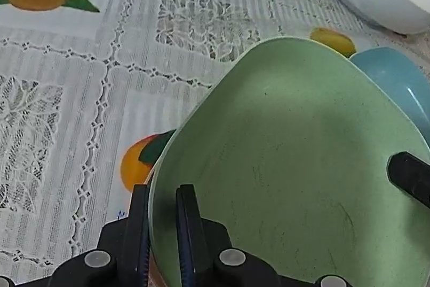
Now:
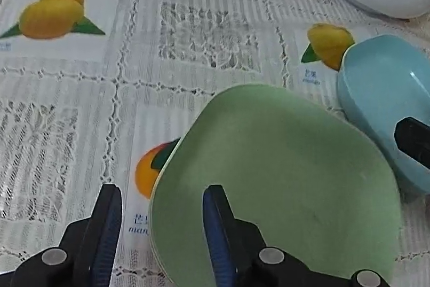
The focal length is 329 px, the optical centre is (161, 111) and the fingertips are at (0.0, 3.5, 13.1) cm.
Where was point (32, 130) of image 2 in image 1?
[11, 106]
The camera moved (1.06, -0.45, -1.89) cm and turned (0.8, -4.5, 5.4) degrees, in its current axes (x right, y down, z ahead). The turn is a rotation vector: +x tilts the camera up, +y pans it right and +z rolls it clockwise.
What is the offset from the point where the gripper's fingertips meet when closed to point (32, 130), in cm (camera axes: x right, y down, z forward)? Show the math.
In image 1: (11, 106)
Lens distortion: too large to triangulate
Depth ≈ 20.1 cm
Right of the camera ≈ -8.3 cm
Down from the camera ≈ 1.2 cm
Offset = (right, down, depth) − fingertips = (-8.3, 1.2, 20.1) − (0.0, 3.5, 13.1) = (-8.3, -2.3, 7.0) cm
Is that point where the fingertips would close? no
